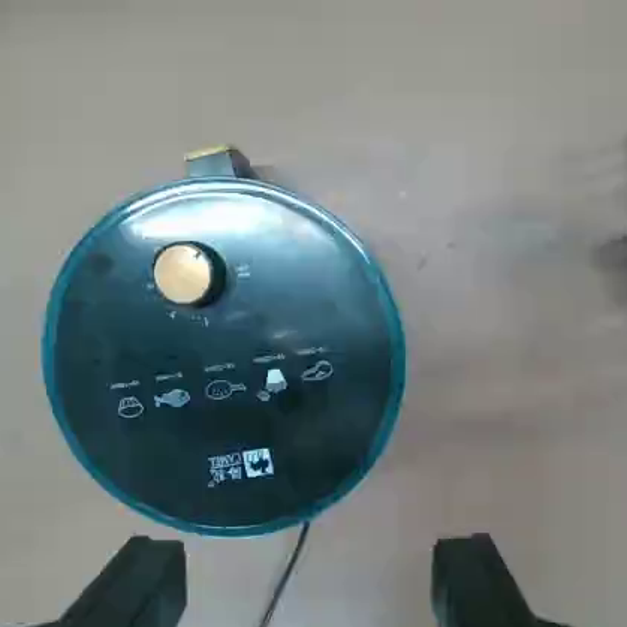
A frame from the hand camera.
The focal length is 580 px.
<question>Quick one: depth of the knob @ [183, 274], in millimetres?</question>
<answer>302</answer>
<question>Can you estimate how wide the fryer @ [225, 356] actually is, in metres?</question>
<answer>0.209</answer>
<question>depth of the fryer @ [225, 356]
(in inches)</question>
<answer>12.9</answer>
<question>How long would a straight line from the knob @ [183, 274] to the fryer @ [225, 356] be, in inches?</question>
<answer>2.1</answer>
